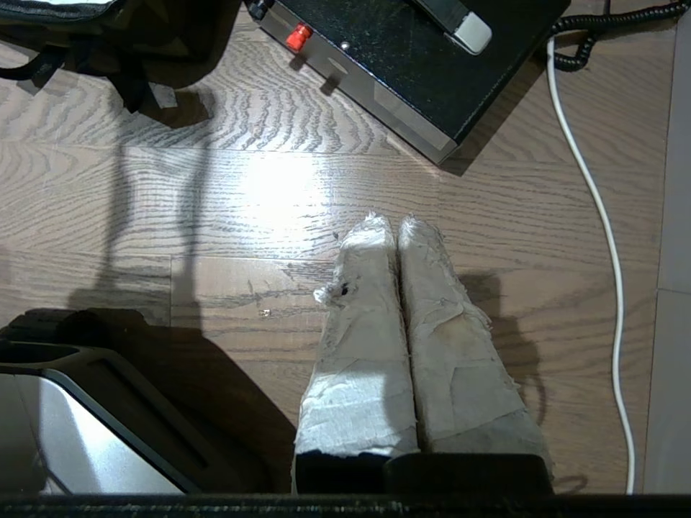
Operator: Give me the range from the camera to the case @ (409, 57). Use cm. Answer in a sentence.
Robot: The case @ (409, 57) lies at roughly 41.8cm from the camera.
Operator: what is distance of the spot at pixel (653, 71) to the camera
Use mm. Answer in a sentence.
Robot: The camera is separated from the spot at pixel (653, 71) by 554mm.
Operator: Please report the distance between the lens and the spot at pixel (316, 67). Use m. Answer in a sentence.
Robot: The spot at pixel (316, 67) is at a depth of 0.532m.
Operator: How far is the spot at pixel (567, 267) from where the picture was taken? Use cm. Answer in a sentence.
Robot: From the viewpoint of this photo, the spot at pixel (567, 267) is 56.7cm away.
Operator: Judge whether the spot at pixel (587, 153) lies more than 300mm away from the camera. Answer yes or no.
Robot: yes
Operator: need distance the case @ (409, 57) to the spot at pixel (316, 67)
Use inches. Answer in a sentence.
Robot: In the real scene, the case @ (409, 57) and the spot at pixel (316, 67) are separated by 5.9in, point to point.
